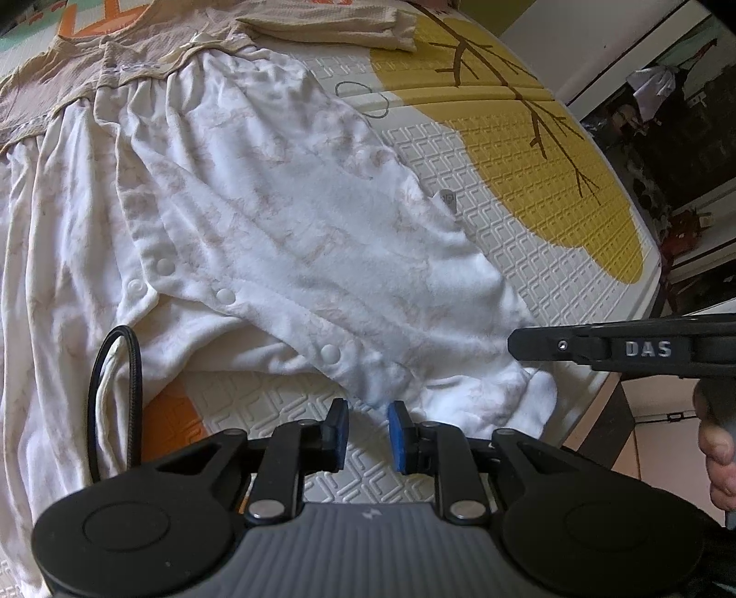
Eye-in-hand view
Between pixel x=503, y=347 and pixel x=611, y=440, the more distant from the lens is pixel x=611, y=440.
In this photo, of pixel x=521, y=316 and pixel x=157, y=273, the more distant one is pixel x=521, y=316.
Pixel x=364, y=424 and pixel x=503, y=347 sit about 97 millimeters from each other.
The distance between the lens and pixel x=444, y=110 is 258 millimeters.
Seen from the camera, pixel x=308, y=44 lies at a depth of 233 millimeters.
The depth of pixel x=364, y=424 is 169 millimeters.
